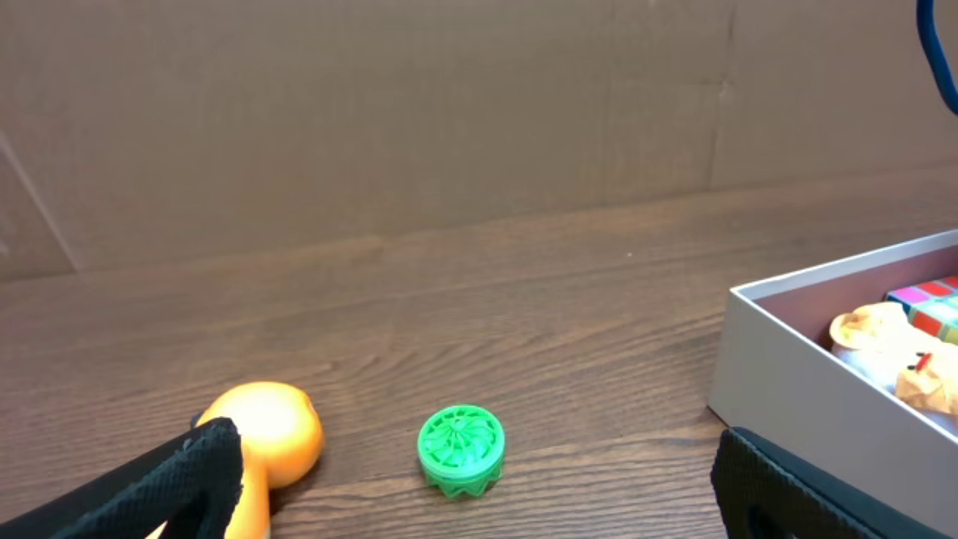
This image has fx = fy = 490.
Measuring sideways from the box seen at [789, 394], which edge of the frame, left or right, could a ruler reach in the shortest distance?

Right

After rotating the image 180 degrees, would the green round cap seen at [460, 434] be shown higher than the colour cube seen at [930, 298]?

Yes

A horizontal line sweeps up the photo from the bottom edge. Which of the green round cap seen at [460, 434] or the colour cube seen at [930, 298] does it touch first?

The green round cap

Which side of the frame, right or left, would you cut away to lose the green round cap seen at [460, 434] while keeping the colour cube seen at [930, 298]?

Left

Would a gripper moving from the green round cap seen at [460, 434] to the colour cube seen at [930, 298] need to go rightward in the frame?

Yes

